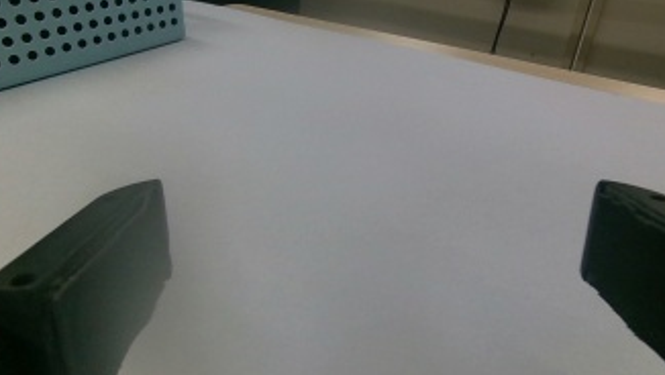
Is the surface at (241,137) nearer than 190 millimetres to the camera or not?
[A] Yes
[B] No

[B]

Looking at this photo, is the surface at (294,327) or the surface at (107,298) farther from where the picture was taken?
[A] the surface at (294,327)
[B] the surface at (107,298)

[A]

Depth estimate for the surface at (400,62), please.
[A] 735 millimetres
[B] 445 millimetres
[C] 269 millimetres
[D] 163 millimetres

[B]

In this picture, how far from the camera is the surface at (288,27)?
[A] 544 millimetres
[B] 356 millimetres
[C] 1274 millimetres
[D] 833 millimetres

[A]

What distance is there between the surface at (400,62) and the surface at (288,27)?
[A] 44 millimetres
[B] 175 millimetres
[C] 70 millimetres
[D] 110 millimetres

[B]

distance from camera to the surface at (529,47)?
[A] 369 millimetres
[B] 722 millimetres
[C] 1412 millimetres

[C]

